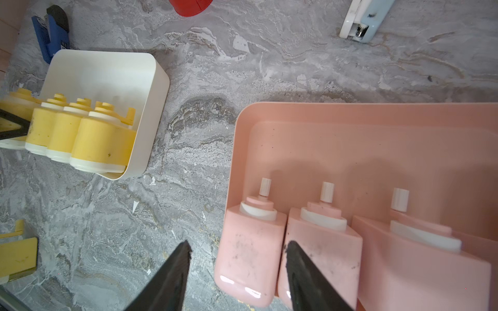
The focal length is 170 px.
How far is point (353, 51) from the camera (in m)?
0.218
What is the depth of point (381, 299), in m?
0.119
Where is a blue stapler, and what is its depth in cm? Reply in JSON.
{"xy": [51, 35], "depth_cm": 38.5}
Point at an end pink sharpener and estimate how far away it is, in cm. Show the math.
Pixel: (250, 256)
Opposite edges: (221, 236), (282, 245)
Apparent span = sqrt((282 - 221)**2 + (245 - 236)**2) = 62 px
Actual span ~ 5.2 cm
Depth = focal length * actual span / apparent span = 170 * 5.2 / 62 = 14.3 cm
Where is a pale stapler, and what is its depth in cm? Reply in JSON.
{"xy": [364, 21], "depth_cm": 19.4}
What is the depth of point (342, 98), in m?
0.215
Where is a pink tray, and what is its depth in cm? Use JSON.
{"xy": [350, 121], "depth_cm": 20.0}
